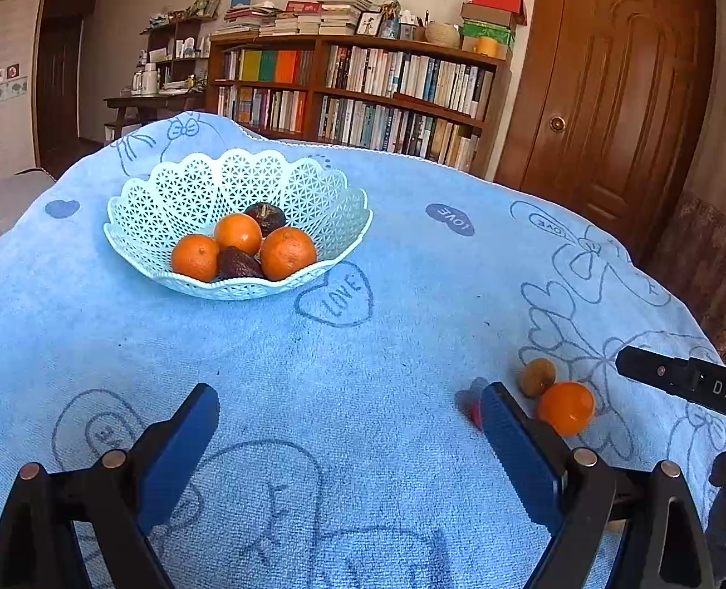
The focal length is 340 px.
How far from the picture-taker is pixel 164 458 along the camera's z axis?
0.223 ft

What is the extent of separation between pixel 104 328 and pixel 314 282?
162mm

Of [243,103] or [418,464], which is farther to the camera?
[243,103]

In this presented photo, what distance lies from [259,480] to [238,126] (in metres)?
0.512

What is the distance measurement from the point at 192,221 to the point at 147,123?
3060mm

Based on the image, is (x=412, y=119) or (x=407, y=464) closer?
(x=407, y=464)

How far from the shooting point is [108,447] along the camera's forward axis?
0.408 feet

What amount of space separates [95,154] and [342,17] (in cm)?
135.4

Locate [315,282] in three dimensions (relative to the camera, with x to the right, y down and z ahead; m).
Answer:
(-0.037, -0.009, 0.265)

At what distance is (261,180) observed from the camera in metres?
0.335

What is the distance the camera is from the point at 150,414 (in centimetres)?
14.9

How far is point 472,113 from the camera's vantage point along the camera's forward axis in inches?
45.67

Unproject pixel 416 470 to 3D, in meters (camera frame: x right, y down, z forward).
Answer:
(0.028, 0.091, 0.159)

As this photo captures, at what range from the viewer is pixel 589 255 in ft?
1.375

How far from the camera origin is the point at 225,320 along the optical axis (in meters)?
0.217

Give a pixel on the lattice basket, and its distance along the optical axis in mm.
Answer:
[172, 202], 285 mm

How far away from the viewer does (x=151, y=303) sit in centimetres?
21.2

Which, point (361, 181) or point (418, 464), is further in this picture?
point (361, 181)
